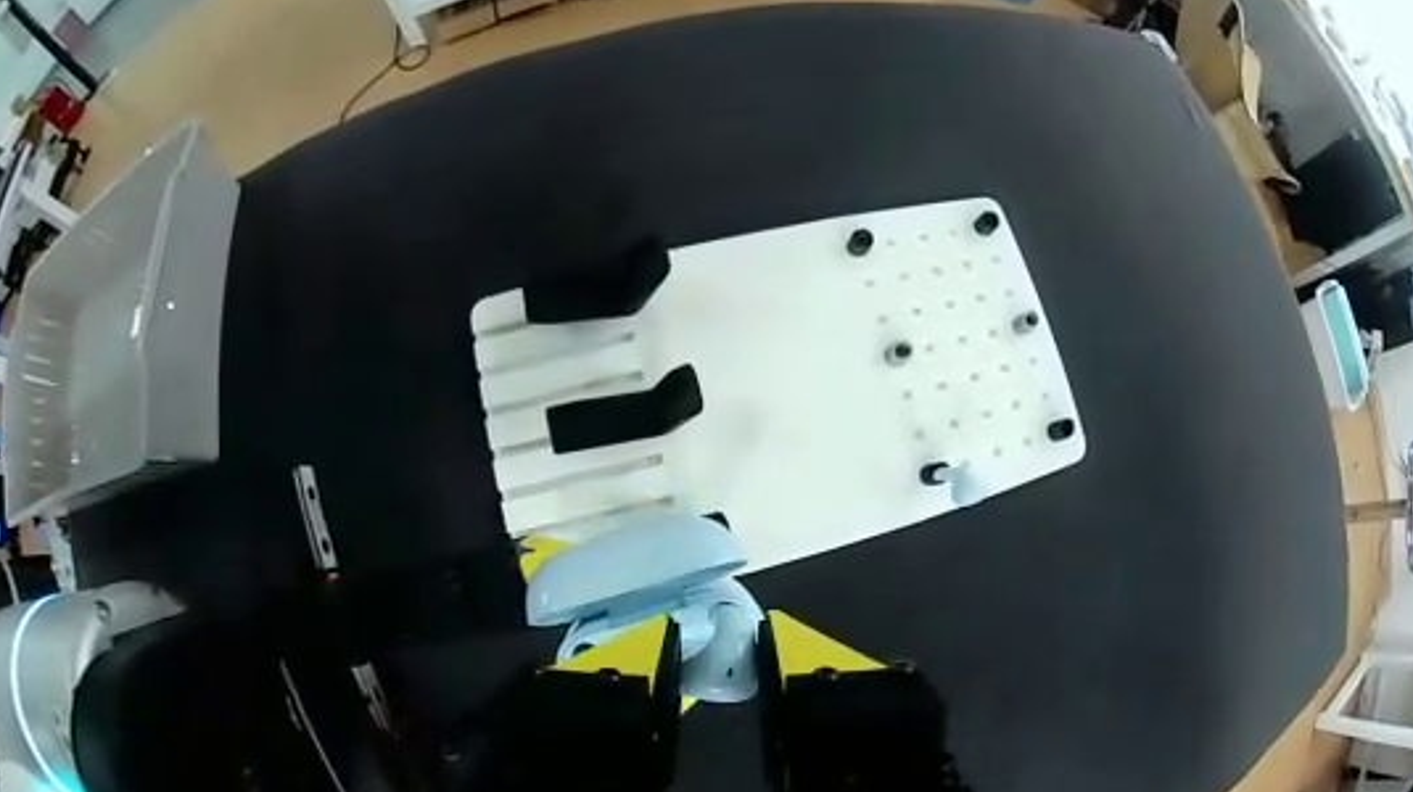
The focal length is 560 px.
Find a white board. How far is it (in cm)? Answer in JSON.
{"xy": [812, 436], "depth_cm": 25.5}
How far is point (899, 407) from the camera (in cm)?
26.0
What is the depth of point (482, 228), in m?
0.271
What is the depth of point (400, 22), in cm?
103.8
